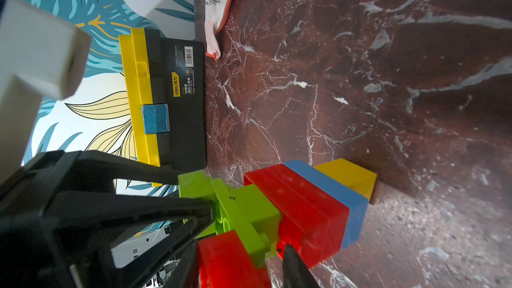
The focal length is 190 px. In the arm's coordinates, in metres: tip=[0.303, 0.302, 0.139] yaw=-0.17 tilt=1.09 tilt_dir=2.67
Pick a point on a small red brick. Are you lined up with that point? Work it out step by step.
Small red brick: at (231, 272)
Where the gripper would land if it went straight down: (288, 233)
Gap right in the picture ≈ 0.012 m, after correcting for the viewing angle (in raw pixels, the point is left of the landing spot)
Gap up in the picture ≈ 0.004 m
Picture right, in the arm's axes = (cos(yaw), sin(yaw)) = (cos(-0.17), sin(-0.17)) = (0.986, -0.169)
Picture up, in the arm's axes = (-sin(yaw), cos(yaw)) = (0.169, 0.986)
Move = gap right · picture right + gap up · picture up = 0.012 · (0.986, -0.169) + 0.004 · (0.169, 0.986) = (0.013, 0.002) m
Goal = tip + move = (0.303, 0.302) + (0.013, 0.002) = (0.316, 0.304) m
Length of the move = √(0.013² + 0.002²) = 0.013 m
Lined up (within 0.02 m)? 0.013 < 0.02, so yes
